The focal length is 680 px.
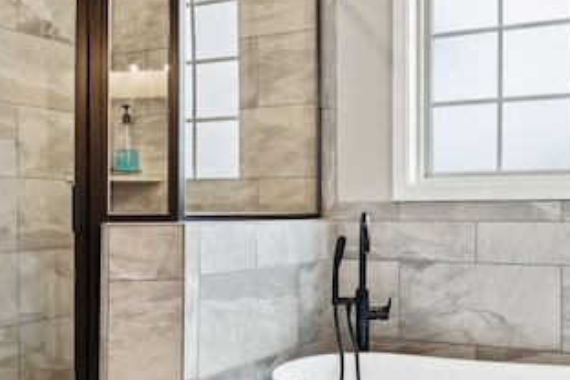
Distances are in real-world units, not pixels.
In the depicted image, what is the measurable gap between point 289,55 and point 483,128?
2.66ft

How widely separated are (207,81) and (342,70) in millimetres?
648

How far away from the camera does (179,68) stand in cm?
207

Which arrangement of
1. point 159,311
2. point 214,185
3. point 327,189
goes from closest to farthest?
point 159,311
point 214,185
point 327,189

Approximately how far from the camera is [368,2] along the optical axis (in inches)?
106

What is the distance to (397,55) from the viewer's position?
2.62 m

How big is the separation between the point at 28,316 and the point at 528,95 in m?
1.90

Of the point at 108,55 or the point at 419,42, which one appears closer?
the point at 108,55

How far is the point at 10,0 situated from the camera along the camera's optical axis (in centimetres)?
218

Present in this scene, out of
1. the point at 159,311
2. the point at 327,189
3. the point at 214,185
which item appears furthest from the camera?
the point at 327,189

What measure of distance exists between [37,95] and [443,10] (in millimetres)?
1544

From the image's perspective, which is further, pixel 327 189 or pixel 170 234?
pixel 327 189

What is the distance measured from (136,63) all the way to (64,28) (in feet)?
0.73

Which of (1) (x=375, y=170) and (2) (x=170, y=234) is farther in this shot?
(1) (x=375, y=170)

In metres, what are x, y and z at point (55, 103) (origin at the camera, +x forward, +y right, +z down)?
(2.01, -0.65, -0.24)

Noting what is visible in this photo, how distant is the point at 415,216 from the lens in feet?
8.41

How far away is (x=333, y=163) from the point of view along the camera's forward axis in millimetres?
2732

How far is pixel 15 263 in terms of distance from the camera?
84.1 inches

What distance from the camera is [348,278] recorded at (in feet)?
8.78

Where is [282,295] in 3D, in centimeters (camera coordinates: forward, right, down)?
(235, -1, 37)

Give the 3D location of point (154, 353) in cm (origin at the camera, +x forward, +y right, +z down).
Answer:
(188, -36, 45)

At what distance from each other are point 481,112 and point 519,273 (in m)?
0.65

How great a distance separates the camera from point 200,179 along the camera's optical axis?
218cm
